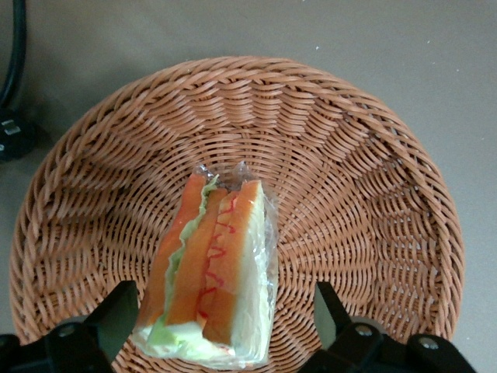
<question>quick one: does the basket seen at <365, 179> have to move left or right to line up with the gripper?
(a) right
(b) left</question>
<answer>b</answer>
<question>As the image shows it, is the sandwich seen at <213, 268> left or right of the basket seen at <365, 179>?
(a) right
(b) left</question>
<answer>b</answer>
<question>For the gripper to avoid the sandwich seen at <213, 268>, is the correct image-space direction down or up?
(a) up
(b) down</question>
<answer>b</answer>
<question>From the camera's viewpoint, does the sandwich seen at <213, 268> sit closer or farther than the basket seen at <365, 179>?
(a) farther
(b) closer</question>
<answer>b</answer>
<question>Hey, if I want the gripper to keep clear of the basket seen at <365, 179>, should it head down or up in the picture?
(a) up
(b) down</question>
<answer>b</answer>
